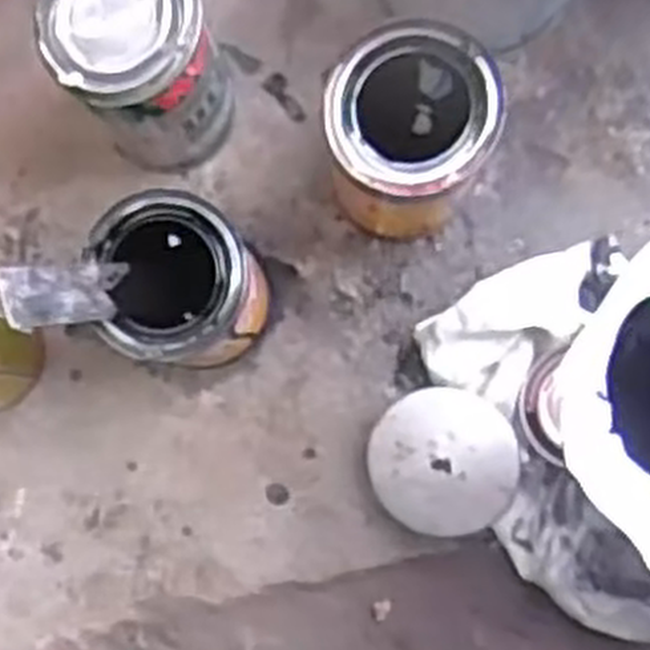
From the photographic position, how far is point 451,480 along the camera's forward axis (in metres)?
0.55

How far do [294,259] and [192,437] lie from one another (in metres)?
0.11

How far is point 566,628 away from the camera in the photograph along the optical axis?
581 millimetres

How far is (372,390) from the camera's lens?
1.924 ft

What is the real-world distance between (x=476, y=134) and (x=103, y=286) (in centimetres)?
17.1

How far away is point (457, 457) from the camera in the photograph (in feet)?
1.81

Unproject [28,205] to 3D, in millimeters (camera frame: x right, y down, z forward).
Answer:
(-167, -67, 597)

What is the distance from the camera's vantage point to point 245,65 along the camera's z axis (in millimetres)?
602

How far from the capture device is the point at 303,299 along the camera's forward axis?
59.1cm

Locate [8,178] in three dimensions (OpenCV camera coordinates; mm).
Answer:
(-179, -82, 599)

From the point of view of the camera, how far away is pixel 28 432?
58.6 cm

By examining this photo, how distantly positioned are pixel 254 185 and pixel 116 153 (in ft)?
0.26

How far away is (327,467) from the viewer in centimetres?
58.5

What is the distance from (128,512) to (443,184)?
0.26 metres

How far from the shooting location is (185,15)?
1.543 feet

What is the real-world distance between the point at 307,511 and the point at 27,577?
164mm

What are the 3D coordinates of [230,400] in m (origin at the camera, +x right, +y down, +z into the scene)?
(-0.052, 0.042, 0.585)

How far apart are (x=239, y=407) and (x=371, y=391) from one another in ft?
0.24
